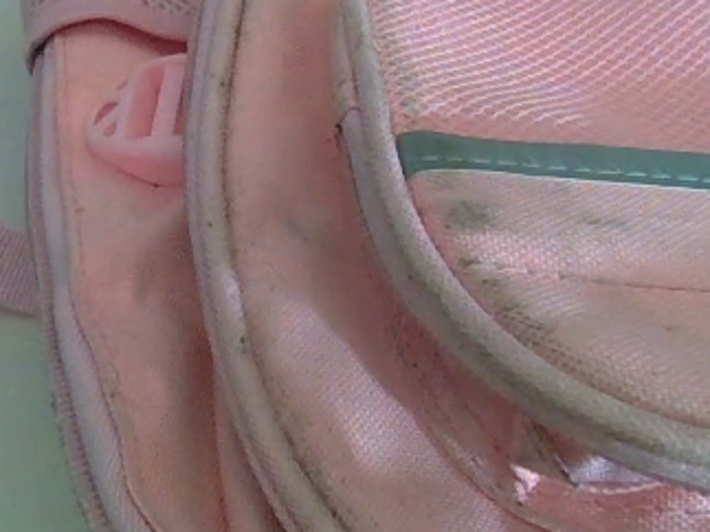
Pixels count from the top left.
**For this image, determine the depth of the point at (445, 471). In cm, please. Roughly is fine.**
12 centimetres

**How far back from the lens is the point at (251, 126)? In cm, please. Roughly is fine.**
16 centimetres

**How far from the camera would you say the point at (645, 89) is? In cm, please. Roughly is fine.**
15 centimetres

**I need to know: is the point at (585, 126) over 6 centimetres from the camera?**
Yes

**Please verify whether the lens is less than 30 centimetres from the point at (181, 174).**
Yes

